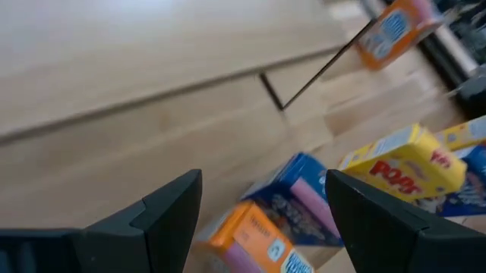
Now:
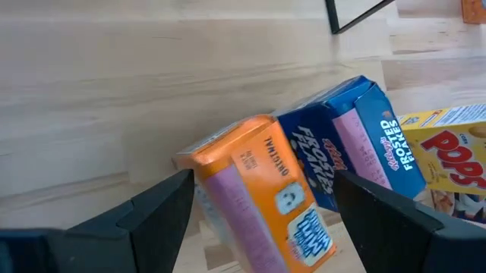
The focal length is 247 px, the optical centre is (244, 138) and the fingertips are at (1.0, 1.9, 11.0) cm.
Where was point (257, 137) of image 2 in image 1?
[245, 219]
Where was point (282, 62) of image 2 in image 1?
[249, 144]
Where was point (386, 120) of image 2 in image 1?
[322, 178]
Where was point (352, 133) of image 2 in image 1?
[305, 192]
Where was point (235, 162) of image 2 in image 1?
[236, 239]
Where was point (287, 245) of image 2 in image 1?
out of view
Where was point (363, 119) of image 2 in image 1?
[308, 181]
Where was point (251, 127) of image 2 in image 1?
[239, 213]
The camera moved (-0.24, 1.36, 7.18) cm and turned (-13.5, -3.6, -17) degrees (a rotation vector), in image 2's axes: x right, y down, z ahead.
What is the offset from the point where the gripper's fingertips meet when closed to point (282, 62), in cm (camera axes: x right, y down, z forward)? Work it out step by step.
Same point in image 1: (249, 144)
Lens distortion: small
Corrected for the turn = (249, 144) rotated by (13.5, 3.6, 17) degrees = (271, 89)
Parallax in y = 89 − 62 = 27 px
Pixels from centre = 89 − 138 = -49 px
Depth = (focal length × move down − pixels from centre × move ahead) ÷ parallax = (247 × 1.36 − (-49) × 7.18) ÷ 27 = (335.92 − (-351.82)) ÷ 27 = 687.74 ÷ 27 = 25.5 cm
Right of the camera = (x − centre x) × depth ÷ focal length = (282 − 244) × 25.5 ÷ 247 = 3.9 cm
Down from the camera = (y − centre y) × depth ÷ focal length = (62 − 138) × 25.5 ÷ 247 = -7.8 cm
Offset = (right, down, depth) − fingertips = (3.9, -7.8, 25.5) − (1.0, 1.9, 11.0) = (2.9, -9.7, 14.5) cm
Between the fingers? no
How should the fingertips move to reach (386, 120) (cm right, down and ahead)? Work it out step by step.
Same point in image 1: (322, 178)
Lens distortion: small
Corrected for the turn = (322, 178) rotated by (13.5, 3.6, 17) degrees = (331, 144)
Parallax in x = 331 − 386 = -55 px
Pixels from centre = 331 − 244 = 87 px
Depth = (focal length × move right − pixels from centre × move ahead) ÷ parallax = (247 × (-0.24) − 87 × 7.18) ÷ (-55) = (-59.28 − 624.66) ÷ (-55) = -683.94 ÷ (-55) = 12.4 cm
Right of the camera = (x − centre x) × depth ÷ focal length = (386 − 244) × 12.4 ÷ 247 = 7.1 cm
Down from the camera = (y − centre y) × depth ÷ focal length = (120 − 138) × 12.4 ÷ 247 = -0.9 cm
Offset = (right, down, depth) − fingertips = (7.1, -0.9, 12.4) − (1.0, 1.9, 11.0) = (6.1, -2.8, 1.4) cm
Between the fingers? no
